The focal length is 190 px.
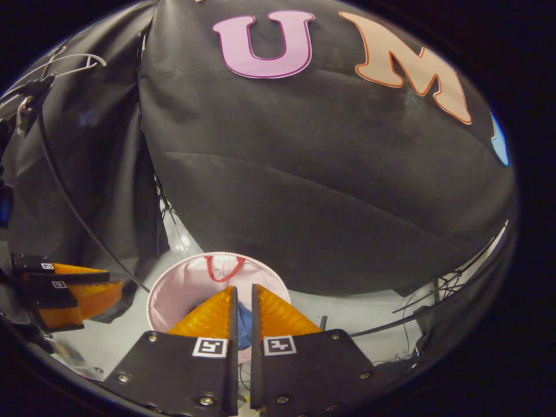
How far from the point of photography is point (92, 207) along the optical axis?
16.09 inches

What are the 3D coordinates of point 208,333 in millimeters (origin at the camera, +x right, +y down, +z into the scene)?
(-27, 63, 60)

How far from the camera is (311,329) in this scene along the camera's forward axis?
6.8cm

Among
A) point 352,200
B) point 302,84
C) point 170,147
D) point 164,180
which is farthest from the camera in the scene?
point 164,180

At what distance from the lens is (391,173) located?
0.391m

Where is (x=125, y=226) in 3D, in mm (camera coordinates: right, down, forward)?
(-579, 79, 533)

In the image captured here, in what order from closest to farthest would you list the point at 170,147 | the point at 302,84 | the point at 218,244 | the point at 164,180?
the point at 302,84, the point at 170,147, the point at 164,180, the point at 218,244

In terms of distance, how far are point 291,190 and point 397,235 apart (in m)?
0.359

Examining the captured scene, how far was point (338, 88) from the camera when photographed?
32.4 cm

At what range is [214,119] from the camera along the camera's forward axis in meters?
0.443

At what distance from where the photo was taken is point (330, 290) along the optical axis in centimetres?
69.5

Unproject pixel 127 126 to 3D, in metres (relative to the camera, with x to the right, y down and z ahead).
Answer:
(-0.510, -0.344, 0.430)

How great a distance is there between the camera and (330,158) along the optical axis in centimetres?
42.6

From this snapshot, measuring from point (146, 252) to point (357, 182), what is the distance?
87.4cm

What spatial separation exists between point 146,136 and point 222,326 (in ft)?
2.419

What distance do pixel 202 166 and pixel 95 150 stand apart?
1.277ft

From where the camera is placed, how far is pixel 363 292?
2.148 feet

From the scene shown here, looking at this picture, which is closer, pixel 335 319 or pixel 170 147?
pixel 170 147

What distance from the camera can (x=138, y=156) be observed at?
1.662 ft

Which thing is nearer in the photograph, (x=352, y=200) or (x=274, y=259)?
(x=352, y=200)

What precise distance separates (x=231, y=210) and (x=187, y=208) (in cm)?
21.3

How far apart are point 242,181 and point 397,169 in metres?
0.429

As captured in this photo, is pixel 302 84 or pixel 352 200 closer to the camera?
pixel 302 84
